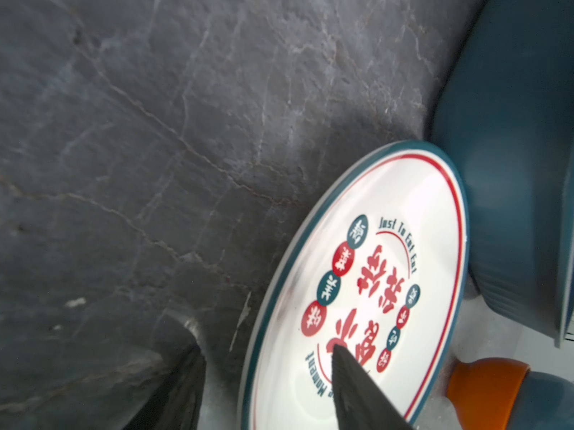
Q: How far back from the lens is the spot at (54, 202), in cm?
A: 6.0 cm
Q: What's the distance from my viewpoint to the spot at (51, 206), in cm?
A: 5.9 cm
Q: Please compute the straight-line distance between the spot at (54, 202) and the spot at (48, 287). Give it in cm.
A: 2.2 cm
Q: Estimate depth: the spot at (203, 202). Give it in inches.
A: 3.4 in
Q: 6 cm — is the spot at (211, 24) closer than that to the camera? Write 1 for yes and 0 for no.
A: 0
